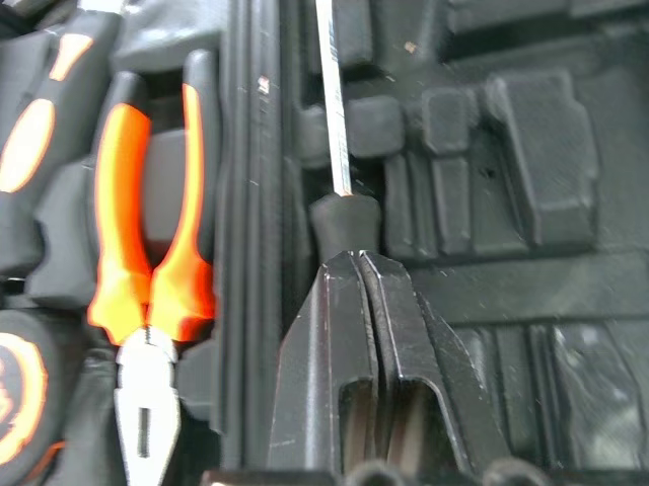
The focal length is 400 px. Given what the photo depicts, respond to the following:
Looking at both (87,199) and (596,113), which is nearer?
(596,113)

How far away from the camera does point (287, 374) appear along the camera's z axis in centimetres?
6.2

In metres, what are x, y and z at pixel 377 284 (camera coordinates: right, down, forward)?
(0.010, 0.007, 0.076)

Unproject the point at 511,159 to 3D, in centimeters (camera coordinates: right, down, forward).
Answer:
(5.1, -2.4, 10.8)

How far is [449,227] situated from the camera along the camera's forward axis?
110 mm

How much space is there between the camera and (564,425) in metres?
0.092

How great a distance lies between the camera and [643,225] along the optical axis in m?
0.108

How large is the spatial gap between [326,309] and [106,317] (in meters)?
0.091

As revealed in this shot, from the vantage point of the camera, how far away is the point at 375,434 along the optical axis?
0.207 feet

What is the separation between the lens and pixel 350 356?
0.061m

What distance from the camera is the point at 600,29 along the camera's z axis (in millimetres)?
119

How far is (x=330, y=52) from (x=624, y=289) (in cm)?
11.1

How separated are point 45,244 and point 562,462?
0.174 meters

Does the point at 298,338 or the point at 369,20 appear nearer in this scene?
the point at 298,338

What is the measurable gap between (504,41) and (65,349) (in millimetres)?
175

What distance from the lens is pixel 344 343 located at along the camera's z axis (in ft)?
0.208

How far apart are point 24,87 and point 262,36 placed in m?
0.113

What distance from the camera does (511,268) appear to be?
11.2 centimetres

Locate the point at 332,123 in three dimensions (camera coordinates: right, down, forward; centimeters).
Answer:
(0.3, -3.8, 12.5)

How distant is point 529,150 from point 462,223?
26 millimetres

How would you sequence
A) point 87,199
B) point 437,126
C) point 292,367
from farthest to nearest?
1. point 87,199
2. point 437,126
3. point 292,367

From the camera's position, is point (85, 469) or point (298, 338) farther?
point (85, 469)

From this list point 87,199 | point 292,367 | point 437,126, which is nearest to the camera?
point 292,367
